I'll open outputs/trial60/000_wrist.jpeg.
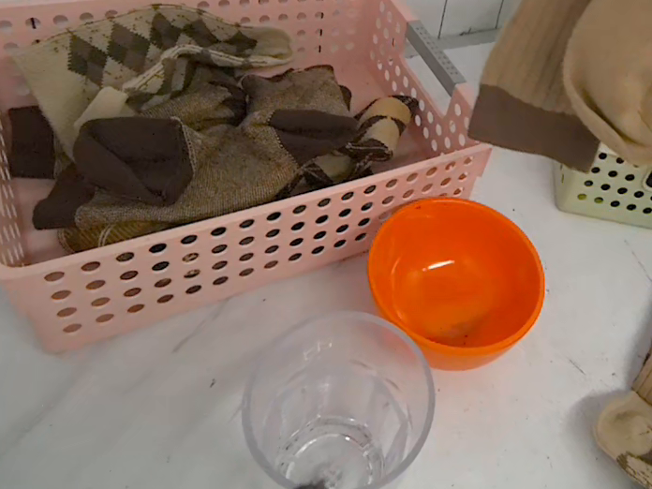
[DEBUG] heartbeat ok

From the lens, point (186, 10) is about 48.6 centimetres away.
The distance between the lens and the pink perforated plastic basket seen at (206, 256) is 39.3 centimetres.
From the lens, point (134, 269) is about 38.3 centimetres away.
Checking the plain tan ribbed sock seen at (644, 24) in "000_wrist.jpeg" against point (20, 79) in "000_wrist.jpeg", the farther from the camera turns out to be point (20, 79) in "000_wrist.jpeg".
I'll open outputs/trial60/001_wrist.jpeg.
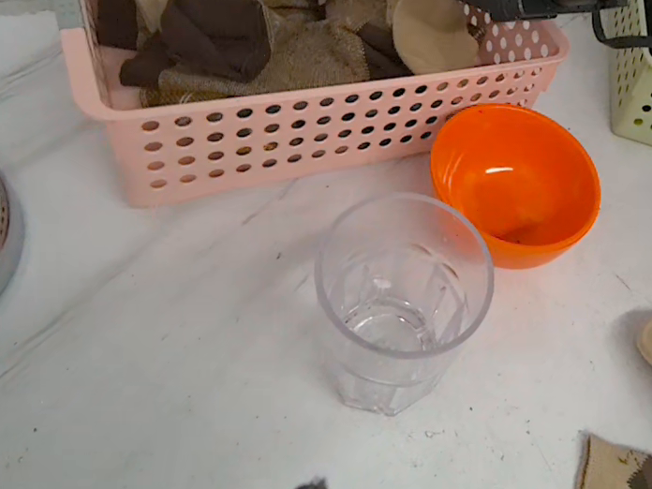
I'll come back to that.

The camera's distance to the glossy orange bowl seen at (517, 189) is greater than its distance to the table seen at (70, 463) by 7.6 centimetres.
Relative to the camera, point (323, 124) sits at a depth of 39.1 centimetres.
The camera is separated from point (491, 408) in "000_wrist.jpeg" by 39.8 centimetres.
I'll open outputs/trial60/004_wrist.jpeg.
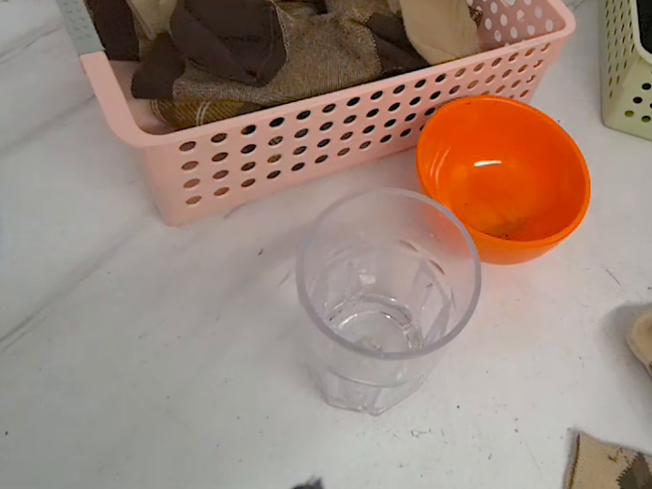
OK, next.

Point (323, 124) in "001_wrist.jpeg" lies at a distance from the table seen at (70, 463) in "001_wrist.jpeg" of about 19.5 centimetres.
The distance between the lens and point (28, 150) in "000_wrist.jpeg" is 48.0 centimetres.
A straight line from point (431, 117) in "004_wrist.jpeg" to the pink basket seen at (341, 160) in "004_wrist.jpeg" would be 6.5 centimetres long.
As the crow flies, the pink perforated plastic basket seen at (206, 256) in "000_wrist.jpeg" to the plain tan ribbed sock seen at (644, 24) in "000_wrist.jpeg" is 26.8 centimetres.
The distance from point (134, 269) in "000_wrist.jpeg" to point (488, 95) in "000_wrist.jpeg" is 21.4 centimetres.
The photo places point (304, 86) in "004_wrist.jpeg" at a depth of 40.6 centimetres.
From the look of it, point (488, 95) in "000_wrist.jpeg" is 26.6 centimetres from the camera.
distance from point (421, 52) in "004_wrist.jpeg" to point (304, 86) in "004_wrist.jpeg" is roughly 7.9 centimetres
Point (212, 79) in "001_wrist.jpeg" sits 40.4 centimetres from the camera.
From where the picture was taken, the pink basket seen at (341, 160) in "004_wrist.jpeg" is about 41.7 centimetres away.
